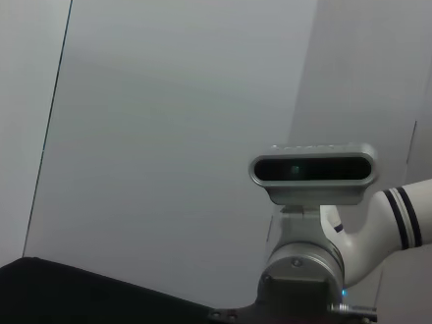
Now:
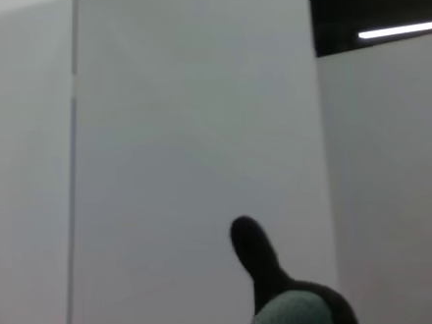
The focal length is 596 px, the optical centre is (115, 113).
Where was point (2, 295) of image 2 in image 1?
out of view
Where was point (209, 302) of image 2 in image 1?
out of view
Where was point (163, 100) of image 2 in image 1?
out of view
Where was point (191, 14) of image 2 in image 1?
out of view
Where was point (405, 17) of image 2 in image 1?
out of view
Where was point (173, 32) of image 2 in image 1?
out of view
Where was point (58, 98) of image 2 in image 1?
out of view
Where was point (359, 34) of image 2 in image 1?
out of view
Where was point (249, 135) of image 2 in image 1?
out of view
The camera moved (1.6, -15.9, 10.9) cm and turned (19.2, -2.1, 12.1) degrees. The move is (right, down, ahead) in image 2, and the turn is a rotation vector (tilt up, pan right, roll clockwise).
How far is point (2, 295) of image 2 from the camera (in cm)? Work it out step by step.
Match in image 1: out of view, so can't triangulate
Estimated depth ≈ 69.9 cm
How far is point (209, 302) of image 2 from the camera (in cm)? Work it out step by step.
Match in image 1: out of view, so can't triangulate
Estimated depth ≈ 84.1 cm
